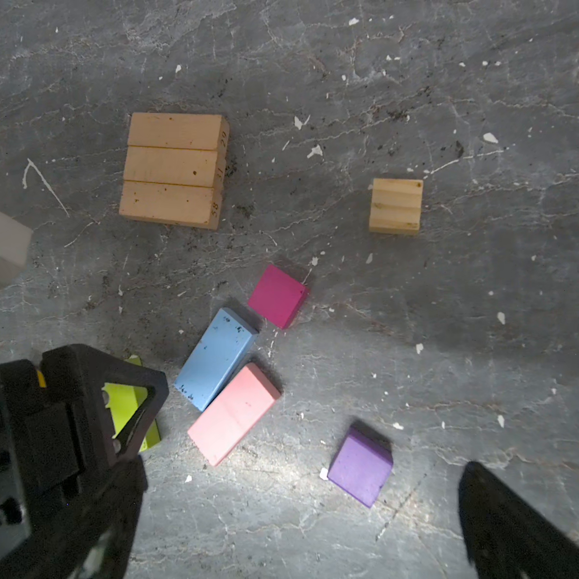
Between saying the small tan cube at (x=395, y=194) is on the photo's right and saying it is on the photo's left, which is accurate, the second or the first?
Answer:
the first
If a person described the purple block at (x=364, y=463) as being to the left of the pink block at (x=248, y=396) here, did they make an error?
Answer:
yes
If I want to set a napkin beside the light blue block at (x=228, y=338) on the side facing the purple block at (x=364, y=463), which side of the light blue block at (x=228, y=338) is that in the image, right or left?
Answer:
right
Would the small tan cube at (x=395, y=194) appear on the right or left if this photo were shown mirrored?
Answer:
left
